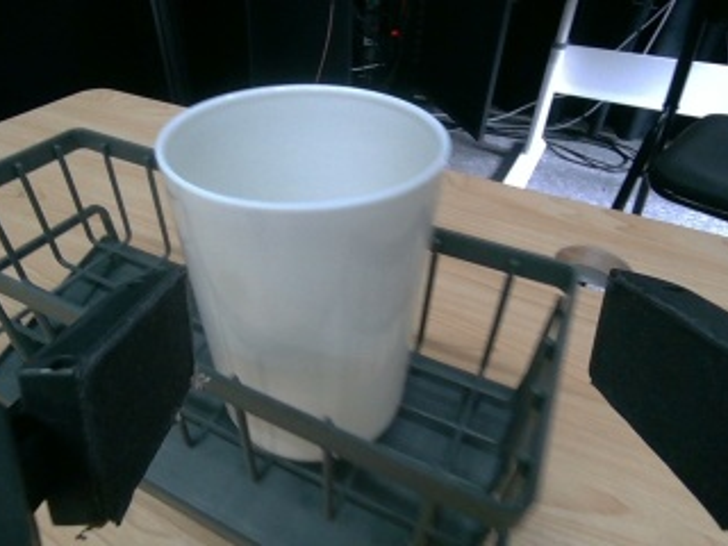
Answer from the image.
> the white cup at <303, 255> further than 200 mm from cam
(Y/N)
N.
> Depth check: is the point at <133, 435> in front of the point at <574, 210> from the camera's point of view? (Y/N)
Y.
> Distance of the white cup at <303, 255> relative to the point at <374, 426>?
79 mm.
> What's the extra depth of the point at <392, 406> beyond the point at <688, 301>?
88 mm.
